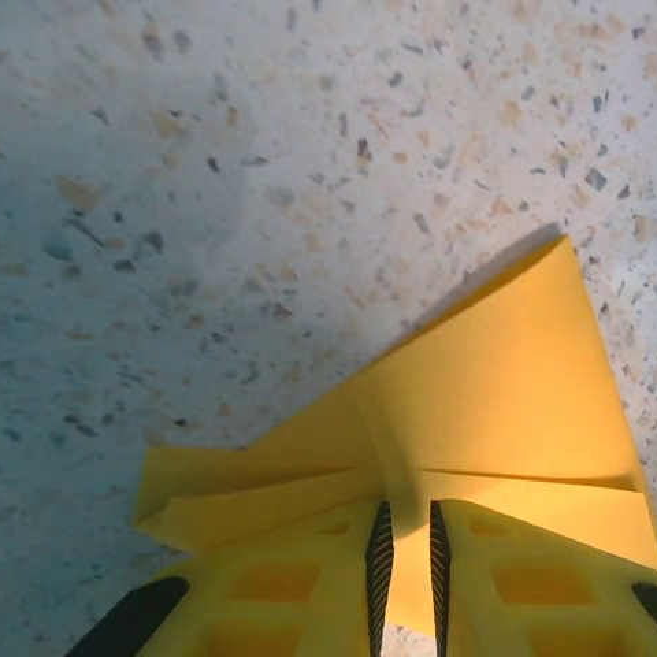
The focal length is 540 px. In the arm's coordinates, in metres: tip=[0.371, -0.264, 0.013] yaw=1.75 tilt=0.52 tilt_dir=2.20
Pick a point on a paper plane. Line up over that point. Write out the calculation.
Paper plane: at (512, 383)
Going straight down, the gripper lands at: (404, 518)
Error right in the picture ≈ 0.021 m
Error up in the picture ≈ 0.023 m
Picture right, in the arm's axes = (cos(yaw), sin(yaw)) = (cos(1.75), sin(1.75)) = (-0.178, 0.984)
Picture up, in the arm's axes = (-sin(yaw), cos(yaw)) = (-0.984, -0.178)
Move = error right × picture right + error up × picture up = 0.021 × (-0.178, 0.984) + 0.023 × (-0.984, -0.178) = (-0.026, 0.017) m
Target = tip + move = (0.371, -0.264) + (-0.026, 0.017) = (0.345, -0.247) m
Distance to move = √((-0.026)² + 0.017²) = 0.031 m
Lined up already (within 0.02 m)? 0.031 ≥ 0.02, so no
